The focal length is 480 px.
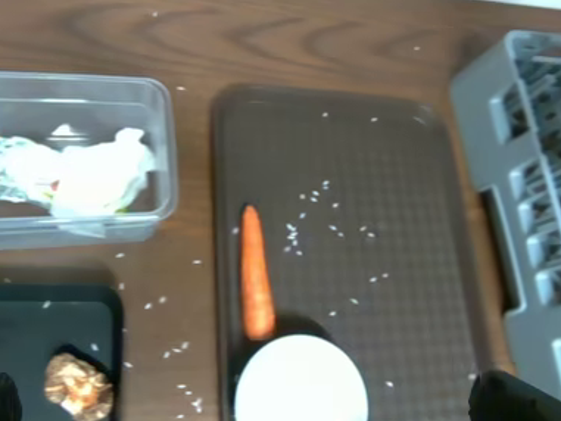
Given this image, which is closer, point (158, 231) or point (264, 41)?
point (158, 231)

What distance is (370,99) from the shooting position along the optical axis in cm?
60.9

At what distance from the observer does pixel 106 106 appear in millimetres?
437

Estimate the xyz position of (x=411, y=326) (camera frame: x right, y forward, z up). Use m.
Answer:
(0.140, 0.521, -0.125)

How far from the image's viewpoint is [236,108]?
54.9cm

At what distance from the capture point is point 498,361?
54.0cm

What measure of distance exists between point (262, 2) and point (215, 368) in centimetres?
45.2

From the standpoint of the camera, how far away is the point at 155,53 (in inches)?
21.50

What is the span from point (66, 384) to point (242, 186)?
0.845 feet

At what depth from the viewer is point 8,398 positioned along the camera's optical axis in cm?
8.8

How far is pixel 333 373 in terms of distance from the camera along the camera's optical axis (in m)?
0.439

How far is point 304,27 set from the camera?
0.624 meters

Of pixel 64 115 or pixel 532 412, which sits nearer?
pixel 532 412

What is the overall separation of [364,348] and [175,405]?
19.8 cm

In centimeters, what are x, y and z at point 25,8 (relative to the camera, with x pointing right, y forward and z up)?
(-28.3, 51.6, 22.5)

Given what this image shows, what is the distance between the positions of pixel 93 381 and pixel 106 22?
0.393 meters

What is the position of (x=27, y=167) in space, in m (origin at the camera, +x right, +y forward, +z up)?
(-0.235, 0.428, 0.040)

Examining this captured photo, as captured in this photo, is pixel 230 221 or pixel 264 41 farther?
pixel 264 41

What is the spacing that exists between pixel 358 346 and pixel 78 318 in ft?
0.909

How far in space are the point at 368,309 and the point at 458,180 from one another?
0.697 ft

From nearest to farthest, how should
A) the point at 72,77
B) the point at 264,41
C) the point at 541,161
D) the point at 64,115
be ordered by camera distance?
the point at 72,77, the point at 64,115, the point at 541,161, the point at 264,41

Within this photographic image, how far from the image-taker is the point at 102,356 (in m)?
0.417

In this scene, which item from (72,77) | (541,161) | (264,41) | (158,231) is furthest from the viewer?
(264,41)
